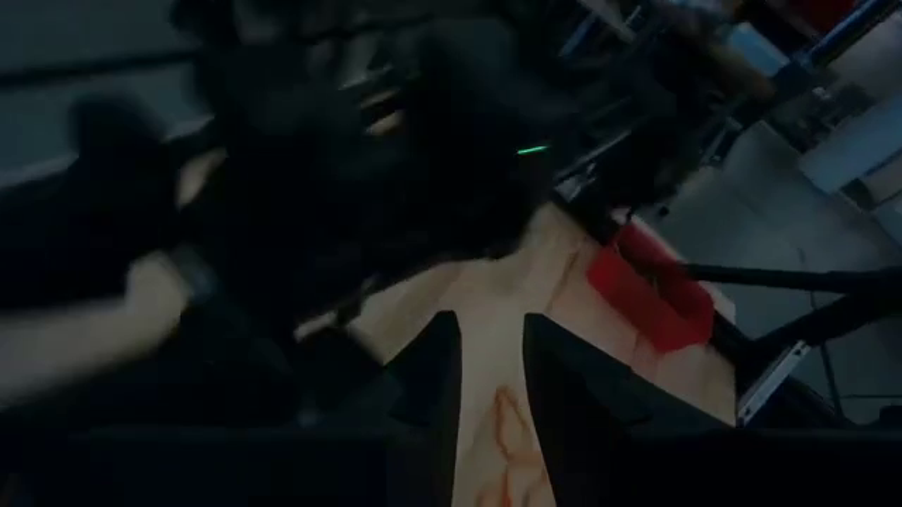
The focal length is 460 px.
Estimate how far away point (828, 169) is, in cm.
455.3
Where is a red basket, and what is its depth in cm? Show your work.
Location: (668, 307)
Endpoints: (607, 247), (705, 342)
Size in the image = √((705 − 607)² + (342 − 247)²) = 136 px
Physical size ≈ 18.7 cm
Depth = focal length × physical size ÷ size in the image = 460 × 18.7 ÷ 136 = 63.2 cm
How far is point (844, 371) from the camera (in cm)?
293.0
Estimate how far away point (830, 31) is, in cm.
300.0
